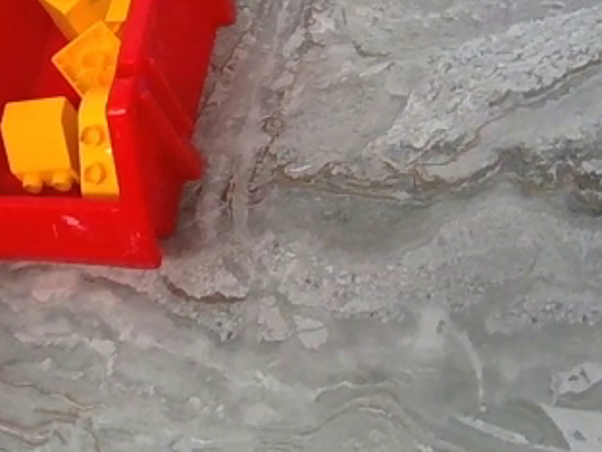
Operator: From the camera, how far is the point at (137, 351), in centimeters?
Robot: 31 centimeters
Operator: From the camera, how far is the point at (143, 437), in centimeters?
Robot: 30 centimeters
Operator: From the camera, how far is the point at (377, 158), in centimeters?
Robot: 33 centimeters
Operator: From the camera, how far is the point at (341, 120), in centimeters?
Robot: 34 centimeters
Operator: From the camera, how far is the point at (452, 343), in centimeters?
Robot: 28 centimeters
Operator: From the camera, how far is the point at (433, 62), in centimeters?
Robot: 34 centimeters
